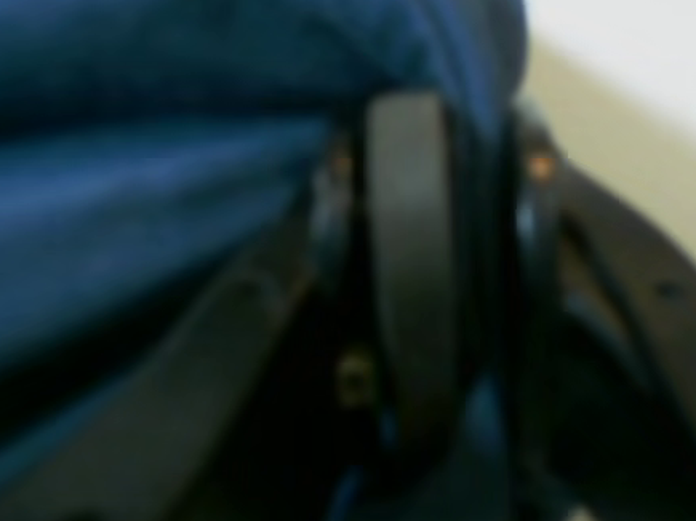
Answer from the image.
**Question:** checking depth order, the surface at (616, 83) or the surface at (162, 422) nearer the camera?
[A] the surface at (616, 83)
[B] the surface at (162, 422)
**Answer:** [B] the surface at (162, 422)

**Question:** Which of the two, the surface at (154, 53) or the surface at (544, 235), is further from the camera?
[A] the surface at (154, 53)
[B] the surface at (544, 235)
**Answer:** [A] the surface at (154, 53)

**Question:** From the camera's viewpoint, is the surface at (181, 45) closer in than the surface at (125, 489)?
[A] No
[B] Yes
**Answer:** [A] No

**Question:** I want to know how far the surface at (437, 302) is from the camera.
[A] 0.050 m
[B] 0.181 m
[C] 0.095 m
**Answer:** [C] 0.095 m

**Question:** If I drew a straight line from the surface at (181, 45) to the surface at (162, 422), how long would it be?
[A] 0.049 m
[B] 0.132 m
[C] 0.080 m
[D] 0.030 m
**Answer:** [C] 0.080 m

